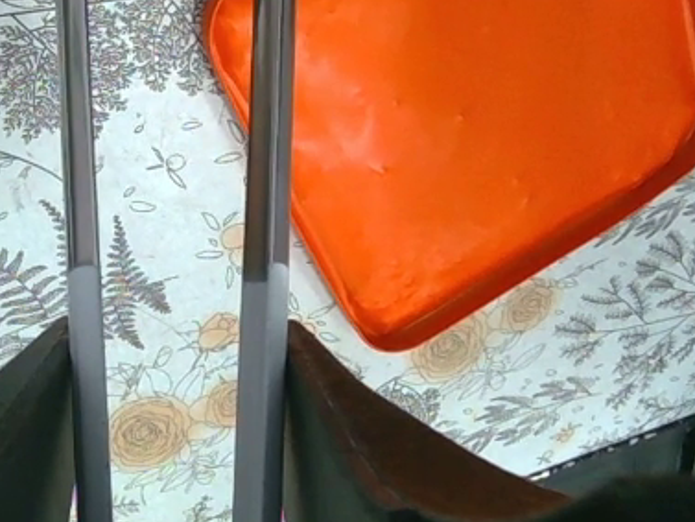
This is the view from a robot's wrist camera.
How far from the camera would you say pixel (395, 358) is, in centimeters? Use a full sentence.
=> Relative to the camera, pixel (395, 358) sits at a depth of 38.0cm.
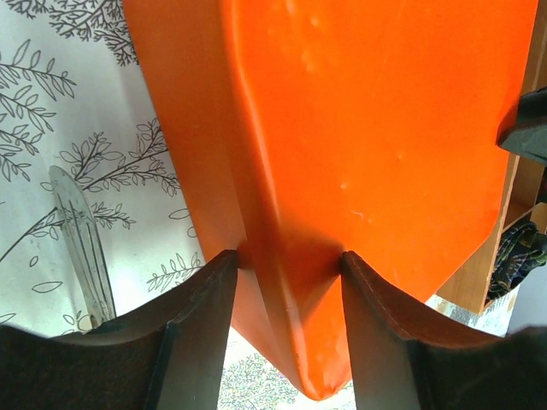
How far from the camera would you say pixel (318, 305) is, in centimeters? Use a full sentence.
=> Relative to the camera, pixel (318, 305) sits at a depth of 14.2cm.
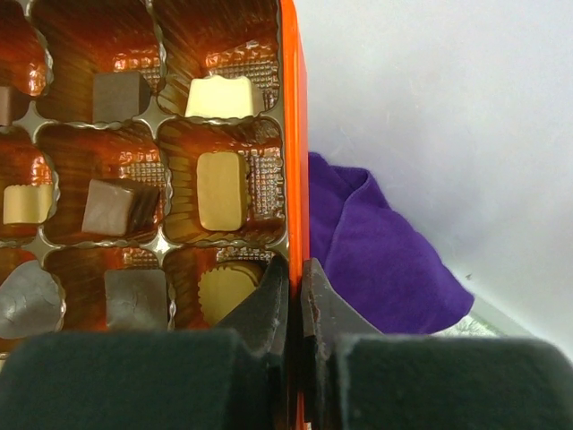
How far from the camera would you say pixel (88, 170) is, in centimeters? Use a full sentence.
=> Relative to the camera, pixel (88, 170) sits at a depth of 16.8cm.
